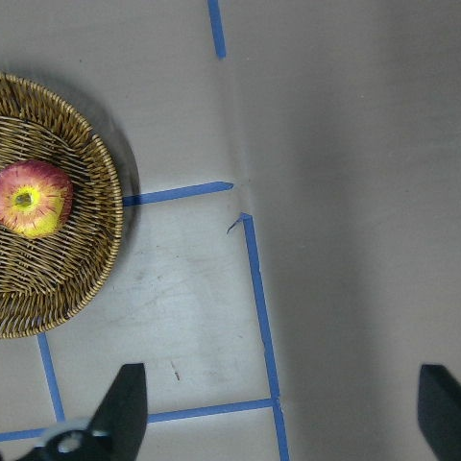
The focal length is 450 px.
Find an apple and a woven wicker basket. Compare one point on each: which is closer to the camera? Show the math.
Apple: at (32, 191), depth ≈ 38.9 cm
Woven wicker basket: at (18, 287), depth ≈ 46.4 cm
Compare the depths: 38.9 < 46.4
Closer: apple
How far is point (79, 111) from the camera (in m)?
0.437
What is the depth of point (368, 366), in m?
0.477
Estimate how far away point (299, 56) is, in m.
0.422
